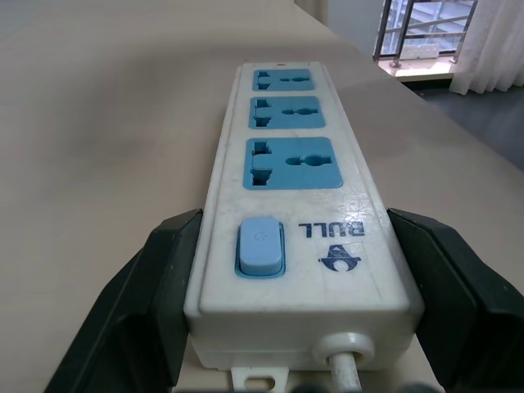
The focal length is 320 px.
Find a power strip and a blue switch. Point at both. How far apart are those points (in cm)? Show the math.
Power strip: at (298, 204), depth ≈ 10.0 cm
Blue switch: at (259, 246), depth ≈ 8.2 cm
Gap in the image plane ≈ 1.6 cm
Depth gap = 10.0 - 8.2 = 1.8 cm
Total distance = √(gap in the image plane² + depth gap²) = √(1.6² + 1.8²) = 2.4 cm
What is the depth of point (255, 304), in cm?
7.3
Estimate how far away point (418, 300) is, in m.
0.073
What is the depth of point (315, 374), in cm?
9.1
